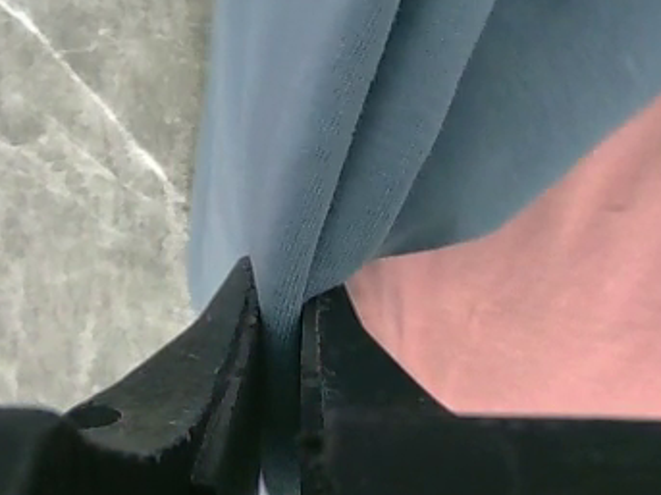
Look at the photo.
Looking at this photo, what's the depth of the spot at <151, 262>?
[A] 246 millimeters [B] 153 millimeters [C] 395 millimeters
[C] 395 millimeters

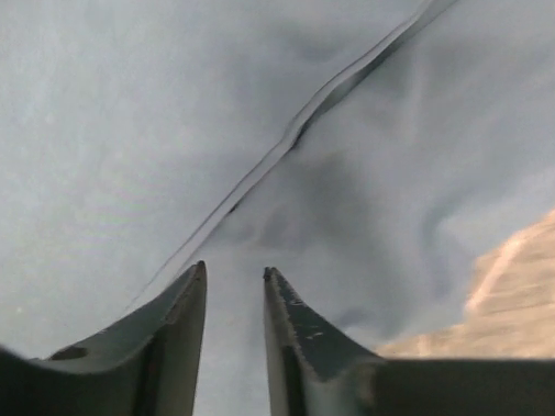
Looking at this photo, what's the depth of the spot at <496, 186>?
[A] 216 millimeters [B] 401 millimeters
[A] 216 millimeters

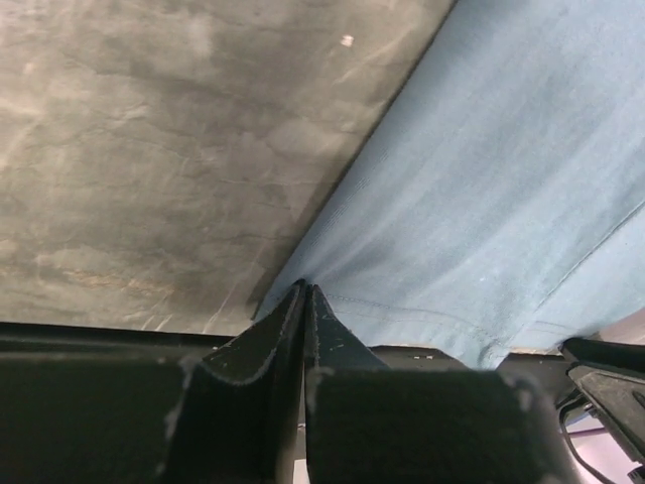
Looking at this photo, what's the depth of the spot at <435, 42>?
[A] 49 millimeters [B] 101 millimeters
[B] 101 millimeters

